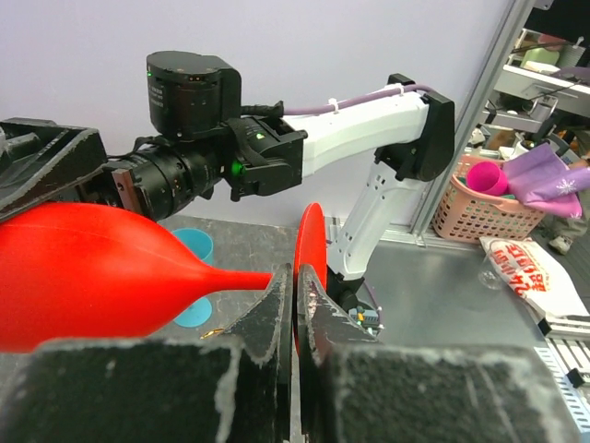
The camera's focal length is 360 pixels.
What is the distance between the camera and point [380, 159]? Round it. 20 inches.
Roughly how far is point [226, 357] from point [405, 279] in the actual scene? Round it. 32 inches.
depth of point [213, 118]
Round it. 11 inches.
